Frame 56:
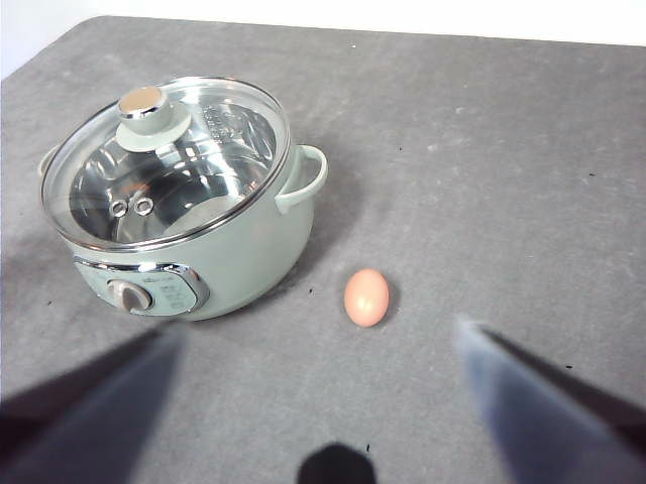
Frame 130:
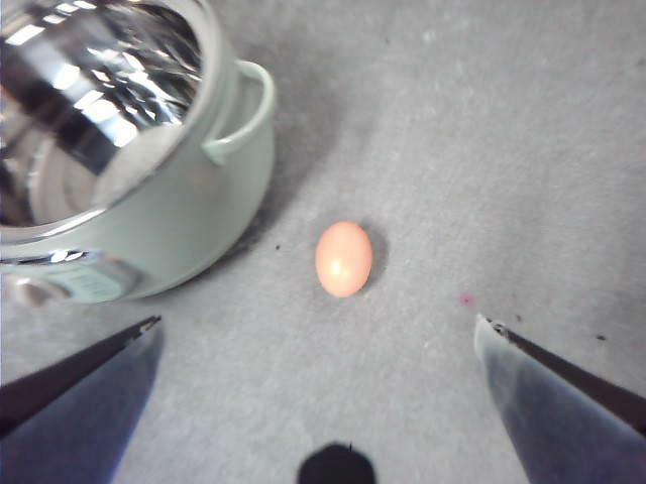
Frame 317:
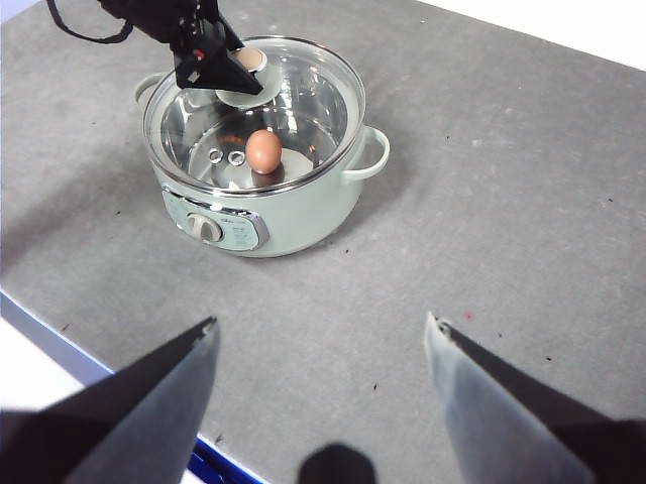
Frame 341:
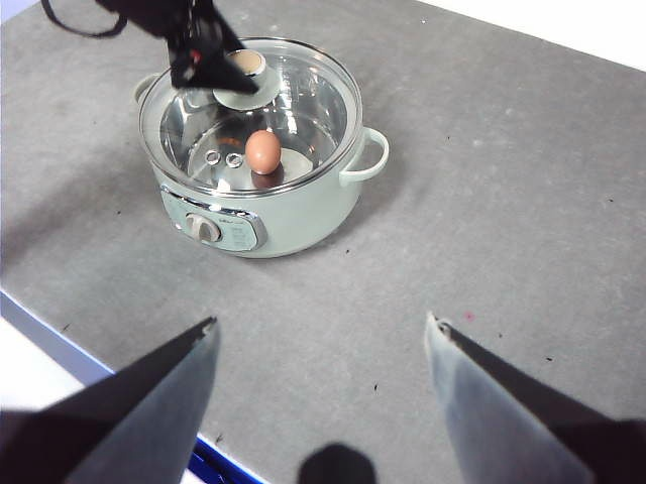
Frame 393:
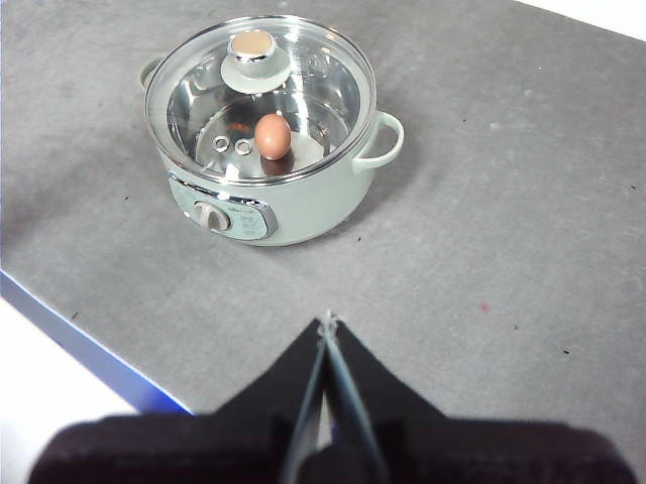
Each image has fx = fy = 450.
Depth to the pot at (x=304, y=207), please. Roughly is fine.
0.46 metres
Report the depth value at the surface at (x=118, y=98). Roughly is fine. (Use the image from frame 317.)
0.69 metres
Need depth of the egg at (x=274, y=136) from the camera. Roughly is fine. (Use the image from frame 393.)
0.50 metres
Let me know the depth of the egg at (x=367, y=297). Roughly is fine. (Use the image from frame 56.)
0.42 metres
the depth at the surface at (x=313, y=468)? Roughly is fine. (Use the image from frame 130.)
0.31 metres
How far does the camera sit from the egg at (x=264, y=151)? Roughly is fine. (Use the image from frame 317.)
0.52 metres
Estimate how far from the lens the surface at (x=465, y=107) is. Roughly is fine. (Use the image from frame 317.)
0.68 metres
